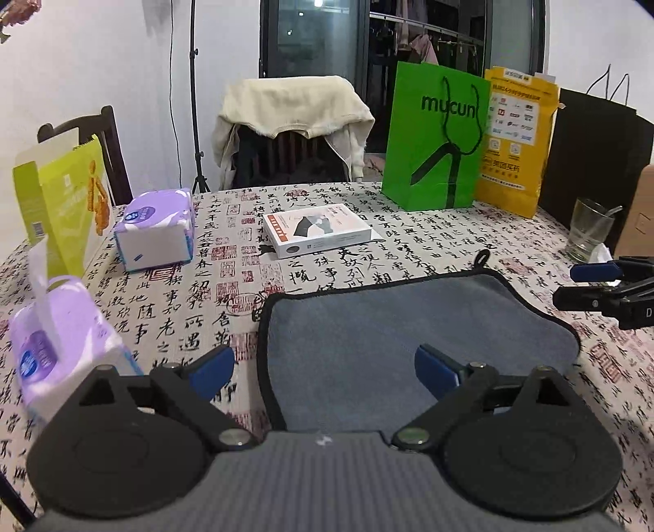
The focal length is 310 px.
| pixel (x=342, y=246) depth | 414 mm. |
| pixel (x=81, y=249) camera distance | 330 mm. |
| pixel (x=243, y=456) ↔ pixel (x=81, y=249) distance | 436 mm. |
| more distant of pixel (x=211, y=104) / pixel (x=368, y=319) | Pixel (x=211, y=104). |
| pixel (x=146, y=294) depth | 313 mm. |
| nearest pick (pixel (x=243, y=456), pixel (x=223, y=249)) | Pixel (x=243, y=456). |
